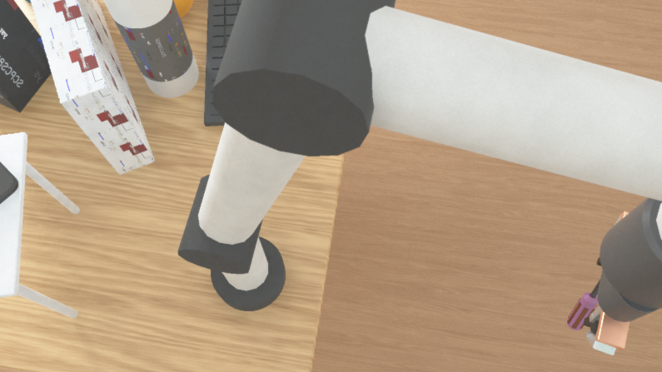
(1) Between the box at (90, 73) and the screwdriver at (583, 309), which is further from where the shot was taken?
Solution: The box
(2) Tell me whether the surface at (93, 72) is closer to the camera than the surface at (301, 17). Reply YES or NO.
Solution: NO
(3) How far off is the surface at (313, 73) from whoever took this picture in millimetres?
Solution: 205 mm
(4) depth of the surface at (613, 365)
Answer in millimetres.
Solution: 1411 mm
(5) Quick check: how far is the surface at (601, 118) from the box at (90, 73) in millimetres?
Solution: 523 mm
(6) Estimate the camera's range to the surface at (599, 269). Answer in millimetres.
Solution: 1510 mm
